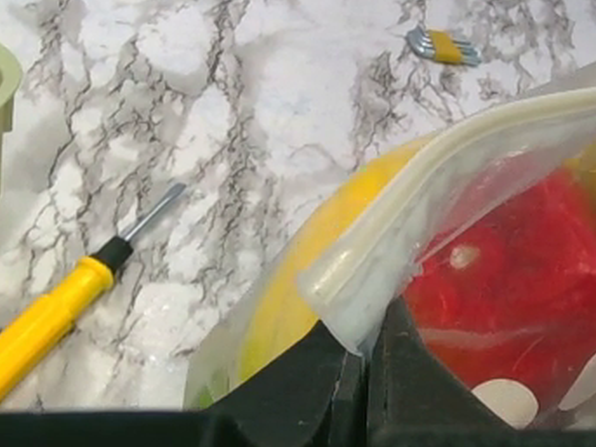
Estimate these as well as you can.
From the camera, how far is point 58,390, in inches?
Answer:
Approximately 11.9 in.
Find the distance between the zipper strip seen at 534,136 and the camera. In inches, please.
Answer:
I'd say 5.6 in.
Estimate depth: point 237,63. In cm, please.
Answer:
Close to 44.9 cm.
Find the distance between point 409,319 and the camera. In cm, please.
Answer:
It's roughly 11.9 cm from the lens.
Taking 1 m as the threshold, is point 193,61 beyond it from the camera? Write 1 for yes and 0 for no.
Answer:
0
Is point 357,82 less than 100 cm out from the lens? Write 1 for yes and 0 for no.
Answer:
1
